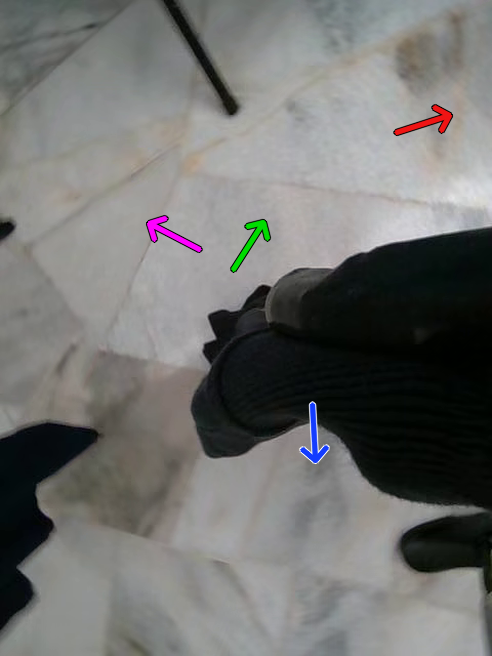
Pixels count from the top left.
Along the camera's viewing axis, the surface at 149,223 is 67.6 cm out.
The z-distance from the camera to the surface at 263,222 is 63.3 cm.
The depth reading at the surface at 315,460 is 62.7 cm.
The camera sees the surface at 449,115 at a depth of 57.5 cm.
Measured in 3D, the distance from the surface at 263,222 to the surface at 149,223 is 19.0 cm.
